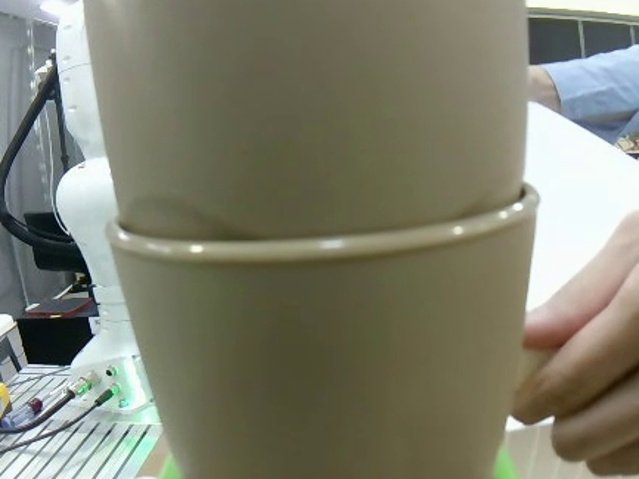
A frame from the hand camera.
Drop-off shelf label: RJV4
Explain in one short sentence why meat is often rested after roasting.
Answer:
Resting lets the juices settle back through the meat so it stays moist when cut.
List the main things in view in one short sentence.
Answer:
I can see two stacked beige cups, a white robot arm, cables, a person's hand and a blue sleeve.
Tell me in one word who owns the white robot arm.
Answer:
Unknown
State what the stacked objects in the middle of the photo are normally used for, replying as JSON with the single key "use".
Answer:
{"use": "holding drinks"}
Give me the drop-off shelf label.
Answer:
It's RJV4.
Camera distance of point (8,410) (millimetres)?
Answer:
Roughly 764 mm.
